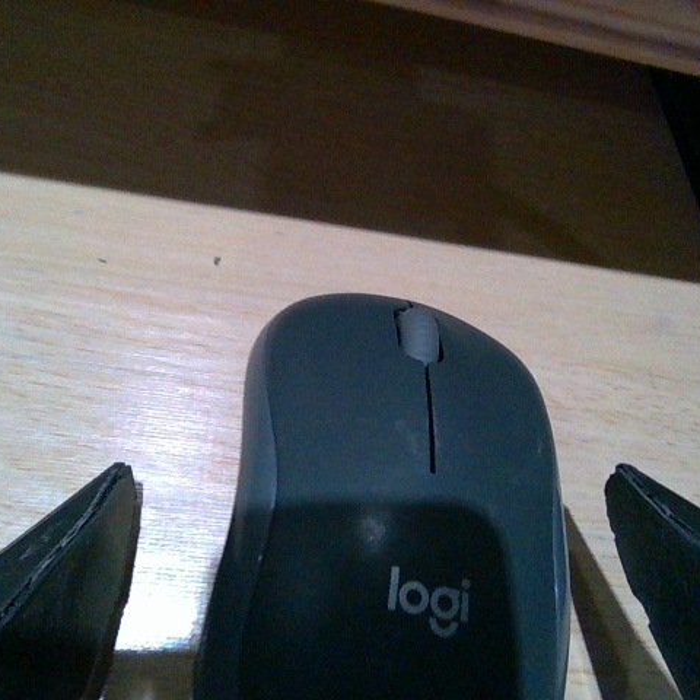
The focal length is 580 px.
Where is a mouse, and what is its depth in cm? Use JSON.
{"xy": [394, 565], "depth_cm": 8.0}
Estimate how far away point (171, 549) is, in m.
0.103
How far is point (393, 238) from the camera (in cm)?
15.0
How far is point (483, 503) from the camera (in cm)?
8.6
